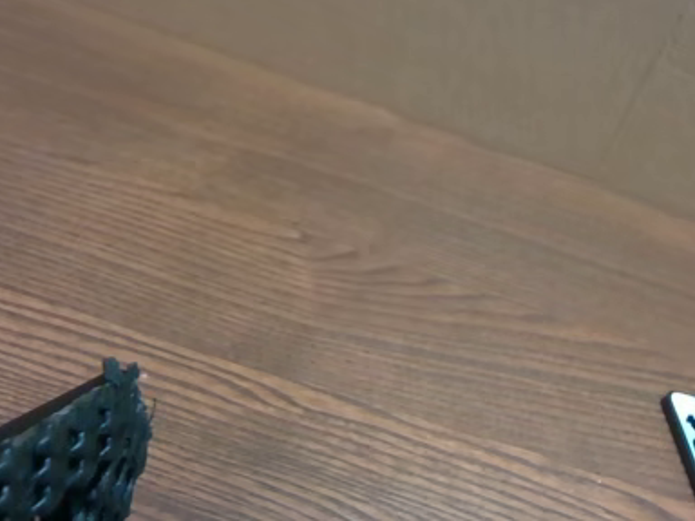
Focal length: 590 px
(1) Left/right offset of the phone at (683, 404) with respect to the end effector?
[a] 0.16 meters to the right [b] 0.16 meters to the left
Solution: a
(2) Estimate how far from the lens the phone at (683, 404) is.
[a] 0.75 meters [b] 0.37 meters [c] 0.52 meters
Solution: b
